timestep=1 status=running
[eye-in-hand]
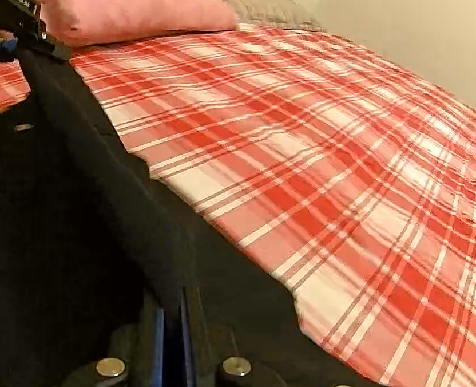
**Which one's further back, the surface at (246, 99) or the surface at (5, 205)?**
the surface at (246, 99)

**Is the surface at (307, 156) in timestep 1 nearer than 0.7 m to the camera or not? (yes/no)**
yes

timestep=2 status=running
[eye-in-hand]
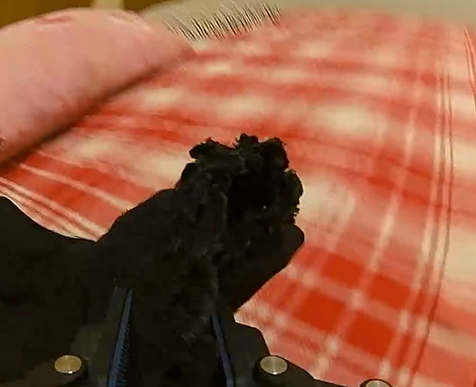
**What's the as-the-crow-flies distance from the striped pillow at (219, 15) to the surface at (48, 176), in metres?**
0.826 m

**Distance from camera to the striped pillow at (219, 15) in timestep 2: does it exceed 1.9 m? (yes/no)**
no

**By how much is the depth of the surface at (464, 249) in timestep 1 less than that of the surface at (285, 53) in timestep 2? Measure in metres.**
0.380 m

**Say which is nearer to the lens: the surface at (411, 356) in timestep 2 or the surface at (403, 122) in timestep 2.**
the surface at (411, 356) in timestep 2

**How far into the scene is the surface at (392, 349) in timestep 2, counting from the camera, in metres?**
0.199 m

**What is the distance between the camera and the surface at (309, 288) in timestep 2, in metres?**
0.247 m

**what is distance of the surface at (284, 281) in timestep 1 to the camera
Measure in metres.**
0.274 m

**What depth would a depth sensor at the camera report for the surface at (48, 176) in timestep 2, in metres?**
0.437 m

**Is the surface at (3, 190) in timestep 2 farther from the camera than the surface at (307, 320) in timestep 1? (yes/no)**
yes

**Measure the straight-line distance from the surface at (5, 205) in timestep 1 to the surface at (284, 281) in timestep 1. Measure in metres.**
0.252 m

